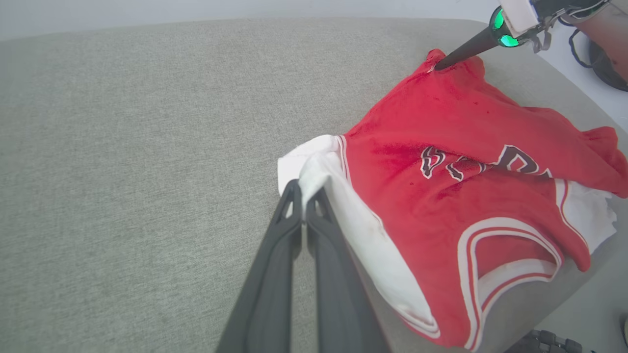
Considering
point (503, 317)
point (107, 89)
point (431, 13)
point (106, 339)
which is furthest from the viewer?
point (431, 13)

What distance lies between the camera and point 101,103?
9.18 inches

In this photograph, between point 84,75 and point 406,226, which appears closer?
point 406,226

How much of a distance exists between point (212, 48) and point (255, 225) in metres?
0.246

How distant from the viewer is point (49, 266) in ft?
0.511

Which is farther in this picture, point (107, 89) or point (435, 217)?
point (107, 89)

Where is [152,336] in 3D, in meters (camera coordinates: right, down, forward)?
(-0.104, 0.109, 0.150)

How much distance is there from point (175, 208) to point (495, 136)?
0.324 m

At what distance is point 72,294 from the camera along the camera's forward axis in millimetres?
151

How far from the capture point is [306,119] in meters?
0.260

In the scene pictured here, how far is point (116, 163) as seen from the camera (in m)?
0.202

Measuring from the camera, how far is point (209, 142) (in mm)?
226

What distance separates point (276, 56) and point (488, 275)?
1.083 feet

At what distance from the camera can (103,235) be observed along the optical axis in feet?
0.563

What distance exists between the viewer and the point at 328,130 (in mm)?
257

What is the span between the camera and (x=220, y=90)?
264mm

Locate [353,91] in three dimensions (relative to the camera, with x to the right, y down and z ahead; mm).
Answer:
(48, -95, 296)

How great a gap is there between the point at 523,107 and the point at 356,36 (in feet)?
0.896

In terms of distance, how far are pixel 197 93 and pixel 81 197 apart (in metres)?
0.141

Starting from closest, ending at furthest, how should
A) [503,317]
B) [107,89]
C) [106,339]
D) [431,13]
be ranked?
[106,339]
[503,317]
[107,89]
[431,13]

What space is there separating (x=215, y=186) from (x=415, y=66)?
32.0 centimetres

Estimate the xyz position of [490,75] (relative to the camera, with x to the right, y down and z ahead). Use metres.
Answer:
(0.285, -0.151, 0.379)

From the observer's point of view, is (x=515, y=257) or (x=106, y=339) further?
(x=515, y=257)
